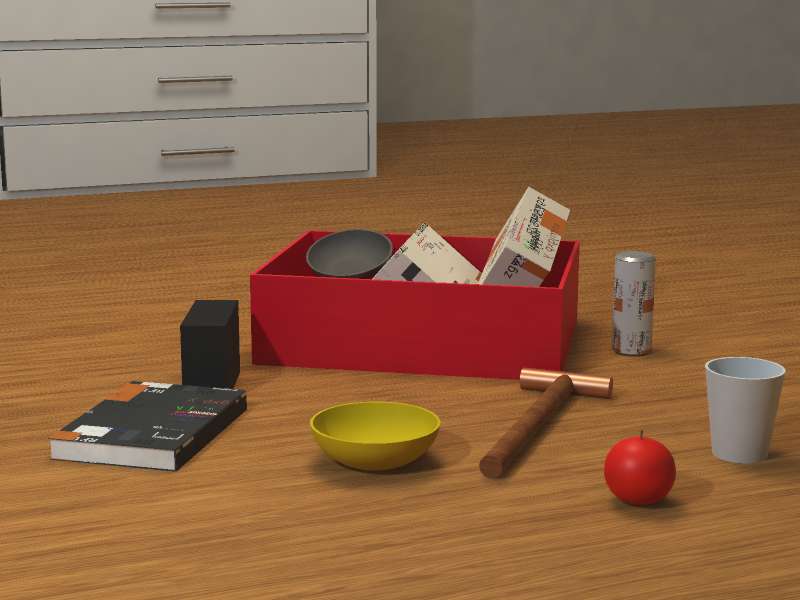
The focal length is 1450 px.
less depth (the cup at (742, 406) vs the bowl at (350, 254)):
the cup
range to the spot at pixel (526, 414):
161 cm
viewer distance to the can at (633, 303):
190 cm
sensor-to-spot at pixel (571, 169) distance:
350 cm
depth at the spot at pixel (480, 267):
210 cm
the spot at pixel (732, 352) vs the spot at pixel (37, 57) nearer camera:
the spot at pixel (732, 352)
